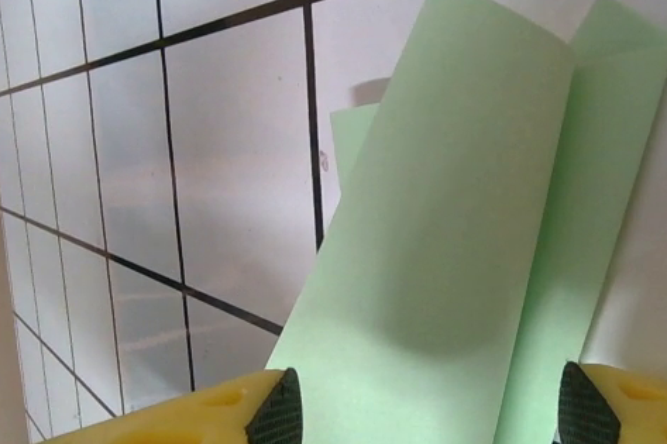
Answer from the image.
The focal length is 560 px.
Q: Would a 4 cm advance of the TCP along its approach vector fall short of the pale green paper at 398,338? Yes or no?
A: No.
